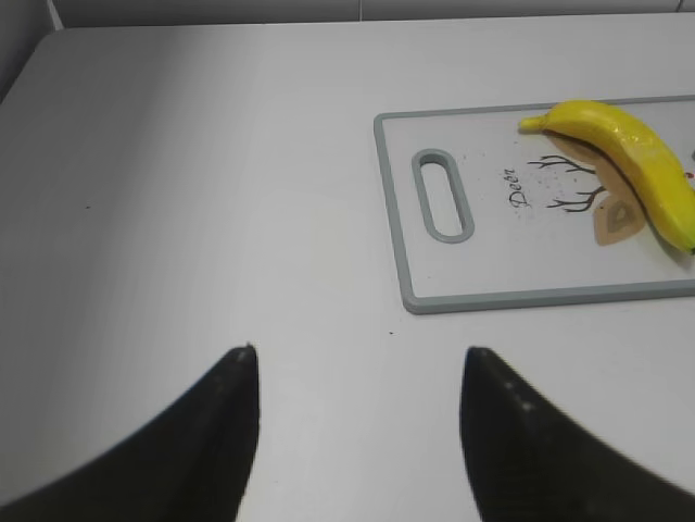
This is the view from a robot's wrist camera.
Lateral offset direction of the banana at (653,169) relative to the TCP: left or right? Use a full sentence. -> Measured against the claw, the banana at (653,169) lies right.
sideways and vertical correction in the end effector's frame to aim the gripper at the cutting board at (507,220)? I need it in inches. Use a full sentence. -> The sideways and vertical offset from the gripper's axis to the cutting board at (507,220) is 4.9 in to the right and 2.4 in down.
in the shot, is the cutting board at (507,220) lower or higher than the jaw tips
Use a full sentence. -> In the shot, the cutting board at (507,220) appears higher than the jaw tips.
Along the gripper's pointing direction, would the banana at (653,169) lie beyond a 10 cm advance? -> Yes
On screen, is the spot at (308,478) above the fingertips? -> No.
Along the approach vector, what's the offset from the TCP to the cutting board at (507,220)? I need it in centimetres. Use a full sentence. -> Along the gripper's pointing direction, the cutting board at (507,220) lies ahead of the fingertips by 31.8 cm.
